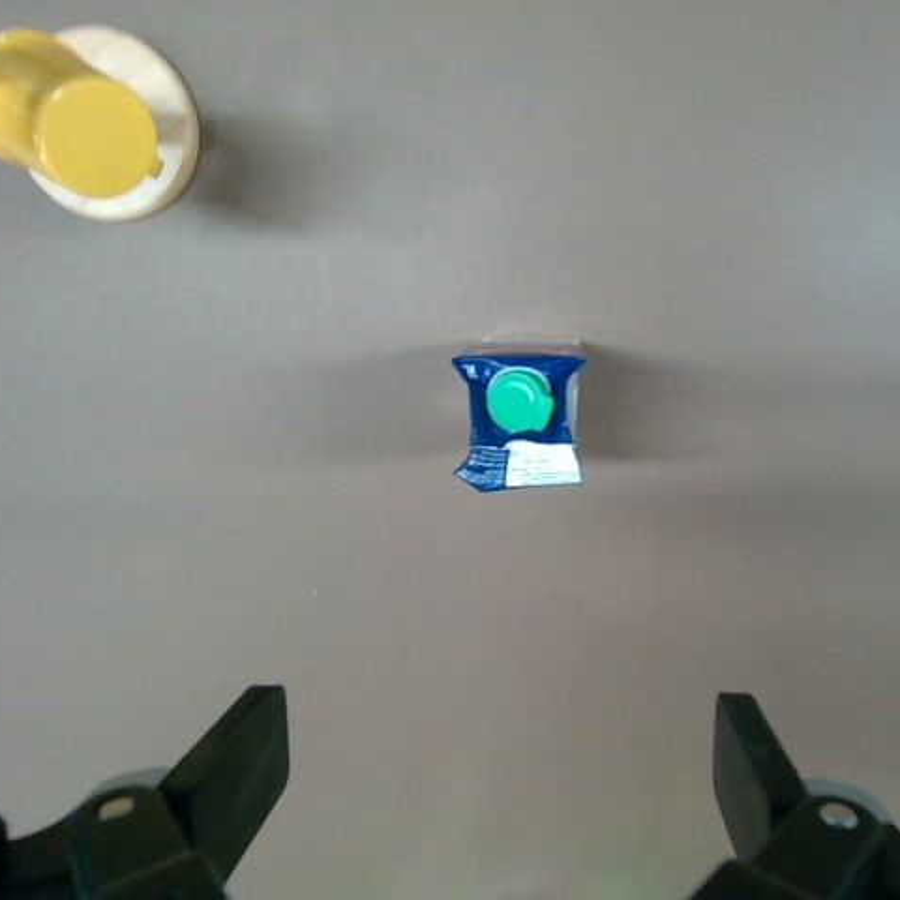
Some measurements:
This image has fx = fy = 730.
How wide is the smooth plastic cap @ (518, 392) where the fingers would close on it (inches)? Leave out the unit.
1.4
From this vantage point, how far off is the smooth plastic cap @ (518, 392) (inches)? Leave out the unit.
14.6
